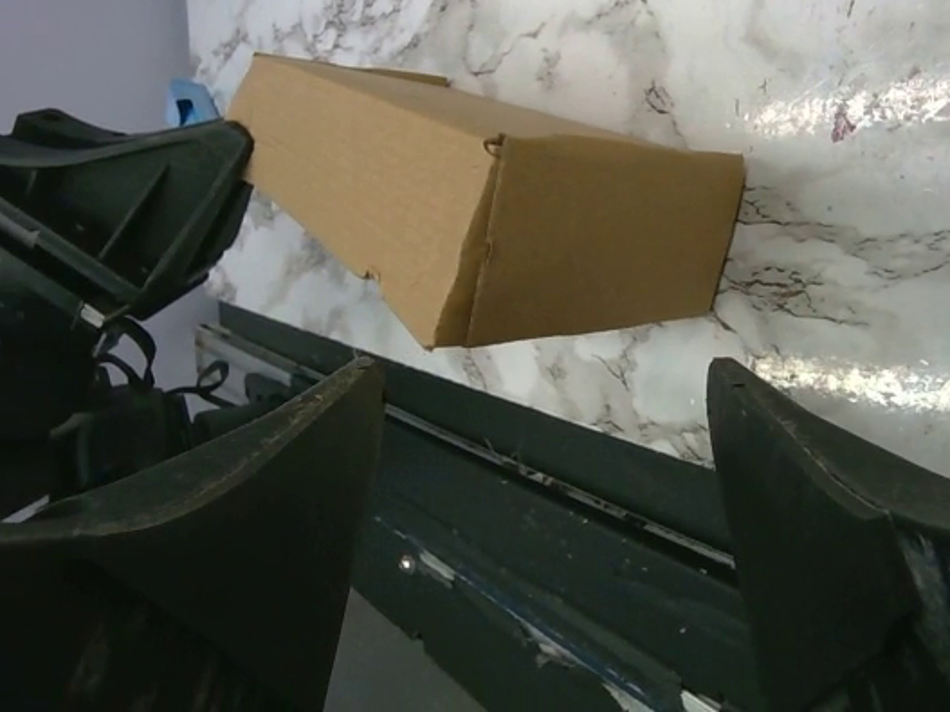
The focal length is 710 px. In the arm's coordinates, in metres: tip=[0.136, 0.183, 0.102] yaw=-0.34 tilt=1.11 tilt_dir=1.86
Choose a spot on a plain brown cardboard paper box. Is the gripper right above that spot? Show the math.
Plain brown cardboard paper box: at (502, 220)
Spot straight below the gripper: (791, 334)
Gap right in the picture ≈ -0.017 m
Gap up in the picture ≈ 0.032 m
Picture right, in the arm's axes = (cos(yaw), sin(yaw)) = (cos(-0.34), sin(-0.34)) = (0.943, -0.333)
Picture up, in the arm's axes = (-sin(yaw), cos(yaw)) = (0.333, 0.943)
Move = gap right × picture right + gap up × picture up = -0.017 × (0.943, -0.333) + 0.032 × (0.333, 0.943) = (-0.005, 0.036) m
New position = tip + move = (0.136, 0.183) + (-0.005, 0.036) = (0.131, 0.219) m
Distance to move = √((-0.005)² + 0.036²) = 0.036 m
Lined up (within 0.02 m)? 0.036 ≥ 0.02, so no
